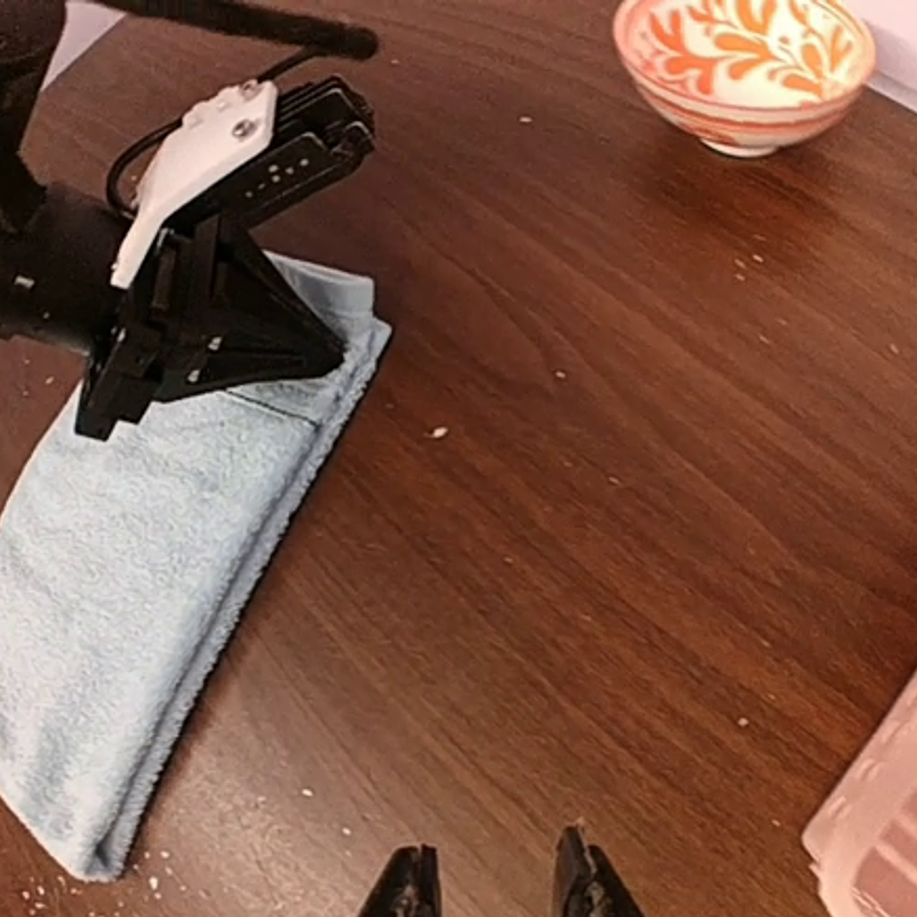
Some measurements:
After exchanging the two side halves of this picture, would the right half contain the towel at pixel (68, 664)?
yes

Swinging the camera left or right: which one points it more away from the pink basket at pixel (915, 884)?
left

